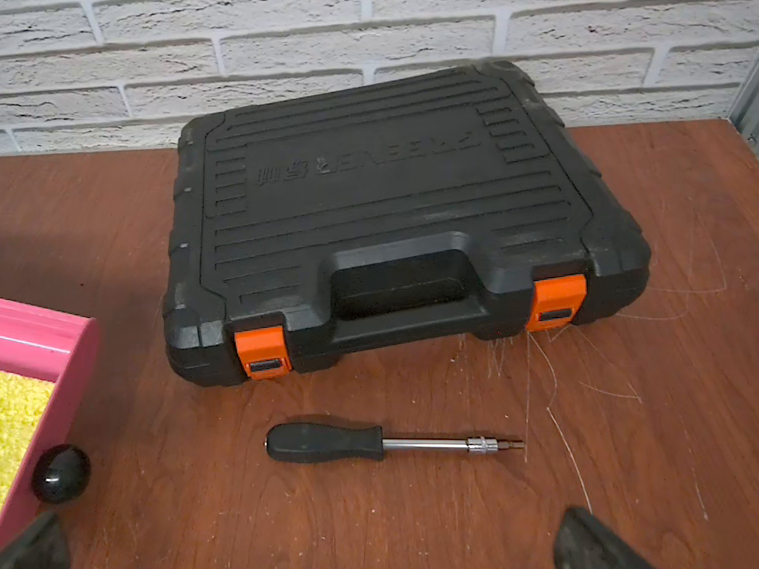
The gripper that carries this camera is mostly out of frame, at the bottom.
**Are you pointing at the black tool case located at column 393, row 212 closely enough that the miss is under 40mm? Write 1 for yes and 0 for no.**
0

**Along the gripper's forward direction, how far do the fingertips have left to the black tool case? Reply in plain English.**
About 311mm along the axis.

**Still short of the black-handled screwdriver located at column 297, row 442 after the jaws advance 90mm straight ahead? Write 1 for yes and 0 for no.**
1

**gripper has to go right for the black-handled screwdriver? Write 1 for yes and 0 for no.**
0

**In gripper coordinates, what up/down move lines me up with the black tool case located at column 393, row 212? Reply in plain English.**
Shift 57mm down.

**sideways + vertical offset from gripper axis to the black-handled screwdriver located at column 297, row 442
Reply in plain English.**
Move 14mm to the left and 180mm down.

